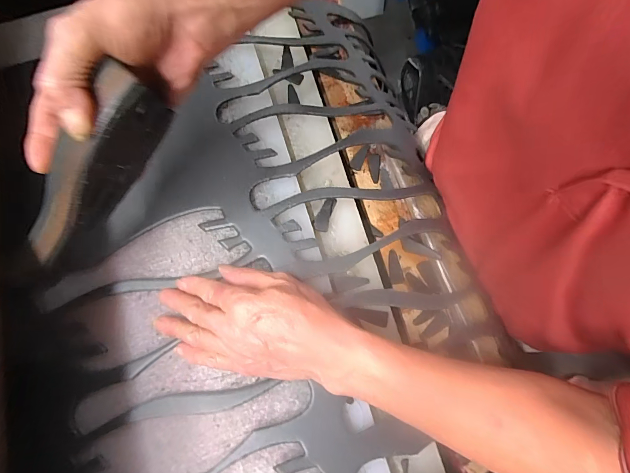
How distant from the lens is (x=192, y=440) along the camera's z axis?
30.6 centimetres

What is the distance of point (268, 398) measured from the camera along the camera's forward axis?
31.4cm

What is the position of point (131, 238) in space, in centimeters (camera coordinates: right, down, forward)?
(-18.8, 0.2, 35.4)

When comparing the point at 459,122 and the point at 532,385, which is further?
the point at 459,122

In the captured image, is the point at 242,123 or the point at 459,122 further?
the point at 242,123

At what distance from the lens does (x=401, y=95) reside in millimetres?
1511

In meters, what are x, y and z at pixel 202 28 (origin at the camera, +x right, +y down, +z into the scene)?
(-0.078, -0.144, 0.240)

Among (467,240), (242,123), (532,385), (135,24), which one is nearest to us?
(135,24)

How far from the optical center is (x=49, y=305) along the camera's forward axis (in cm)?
33.2

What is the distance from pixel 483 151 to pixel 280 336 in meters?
0.222

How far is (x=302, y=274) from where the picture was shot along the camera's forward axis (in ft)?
1.106

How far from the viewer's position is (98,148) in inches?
8.77

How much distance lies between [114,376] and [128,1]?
0.989ft

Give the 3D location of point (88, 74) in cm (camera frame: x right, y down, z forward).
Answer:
(-13.2, -9.4, 20.0)

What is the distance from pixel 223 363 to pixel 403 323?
0.646 feet

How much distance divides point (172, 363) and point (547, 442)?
0.998 ft

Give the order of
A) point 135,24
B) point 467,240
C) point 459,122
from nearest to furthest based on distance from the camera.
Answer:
point 135,24 < point 459,122 < point 467,240

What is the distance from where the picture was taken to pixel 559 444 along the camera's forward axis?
0.232m

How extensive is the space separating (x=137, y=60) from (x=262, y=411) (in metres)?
0.291

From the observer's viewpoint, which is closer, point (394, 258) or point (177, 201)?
point (177, 201)

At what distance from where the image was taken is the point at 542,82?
0.692ft

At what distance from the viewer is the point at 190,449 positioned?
303 mm

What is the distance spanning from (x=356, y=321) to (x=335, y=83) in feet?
1.060
